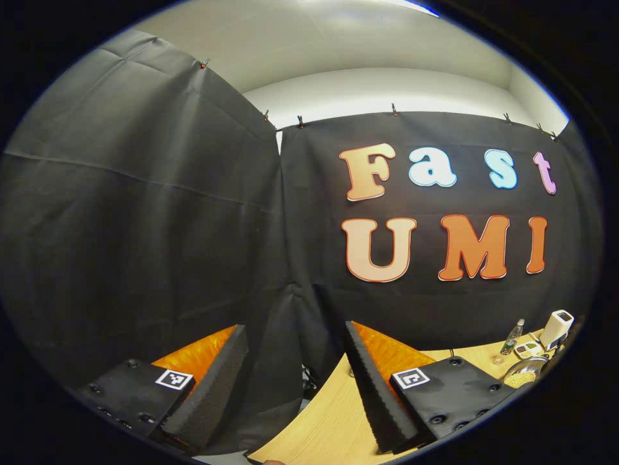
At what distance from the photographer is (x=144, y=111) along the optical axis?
11.91 inches

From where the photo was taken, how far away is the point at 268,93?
1.49 m

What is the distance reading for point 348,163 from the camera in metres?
0.94

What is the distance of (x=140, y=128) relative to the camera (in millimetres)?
310

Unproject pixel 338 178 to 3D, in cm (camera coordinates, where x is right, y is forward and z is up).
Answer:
(14.4, 95.1, 29.2)

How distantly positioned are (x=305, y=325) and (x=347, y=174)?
85.0 cm

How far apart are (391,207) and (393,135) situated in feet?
1.40

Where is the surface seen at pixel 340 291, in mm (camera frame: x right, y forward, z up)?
(147, 902, -305)

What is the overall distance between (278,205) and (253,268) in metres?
0.37

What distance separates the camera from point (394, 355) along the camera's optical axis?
0.09 meters

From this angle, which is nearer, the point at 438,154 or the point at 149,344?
the point at 149,344

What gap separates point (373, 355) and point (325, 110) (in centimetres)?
136.2

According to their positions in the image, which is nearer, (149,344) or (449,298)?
(149,344)

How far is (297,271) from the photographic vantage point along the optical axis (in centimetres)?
95.6

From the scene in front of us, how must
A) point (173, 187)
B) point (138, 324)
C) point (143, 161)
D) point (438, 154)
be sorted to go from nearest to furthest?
point (138, 324) → point (143, 161) → point (173, 187) → point (438, 154)

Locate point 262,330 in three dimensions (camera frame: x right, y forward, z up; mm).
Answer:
(-177, 713, -441)

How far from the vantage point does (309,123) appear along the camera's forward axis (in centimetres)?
105.4

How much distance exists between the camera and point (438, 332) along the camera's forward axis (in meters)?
0.68

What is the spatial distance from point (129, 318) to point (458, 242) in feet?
3.55

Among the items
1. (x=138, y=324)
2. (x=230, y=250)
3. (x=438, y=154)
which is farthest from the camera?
(x=438, y=154)

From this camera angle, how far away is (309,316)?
0.93 metres

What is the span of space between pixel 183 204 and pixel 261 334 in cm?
60.8

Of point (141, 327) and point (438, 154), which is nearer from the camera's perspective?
point (141, 327)
